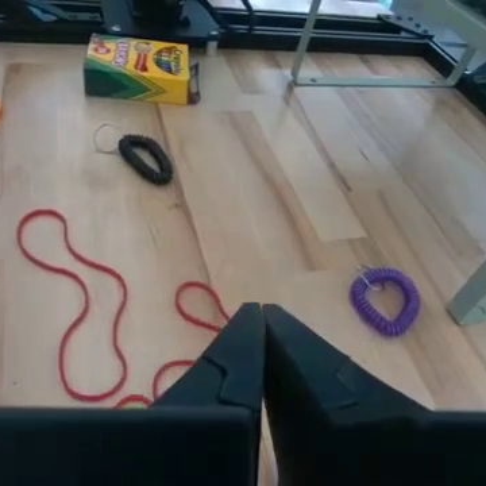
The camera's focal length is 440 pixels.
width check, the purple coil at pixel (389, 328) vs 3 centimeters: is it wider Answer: yes
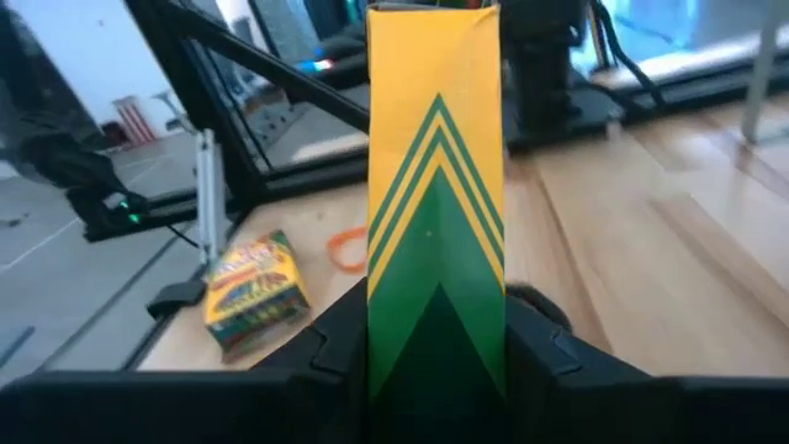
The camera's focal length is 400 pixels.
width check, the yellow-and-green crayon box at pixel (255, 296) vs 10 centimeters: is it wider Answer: no
